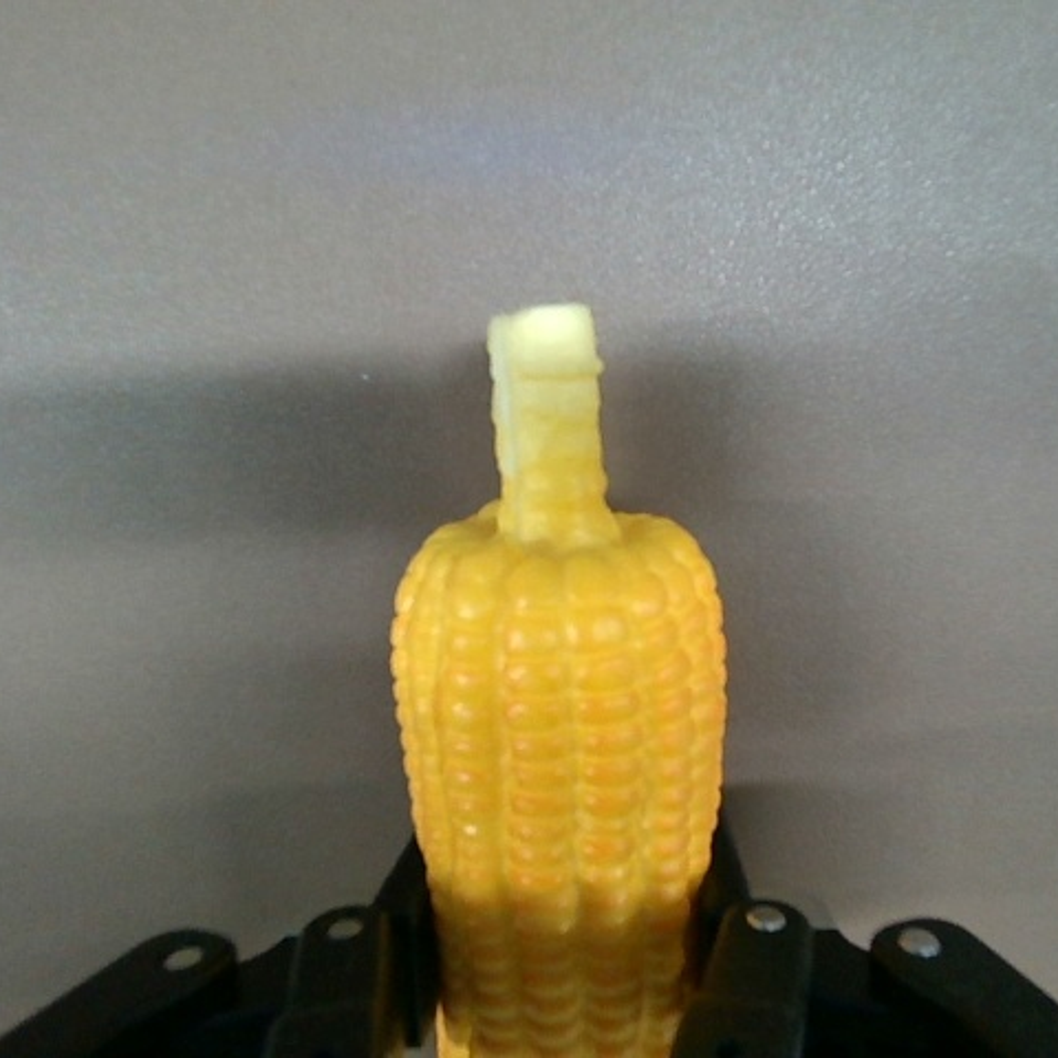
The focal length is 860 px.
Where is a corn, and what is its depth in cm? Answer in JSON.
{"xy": [556, 618], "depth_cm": 11.2}
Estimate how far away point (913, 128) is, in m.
0.132
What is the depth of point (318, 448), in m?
0.144
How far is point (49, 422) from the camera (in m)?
0.143
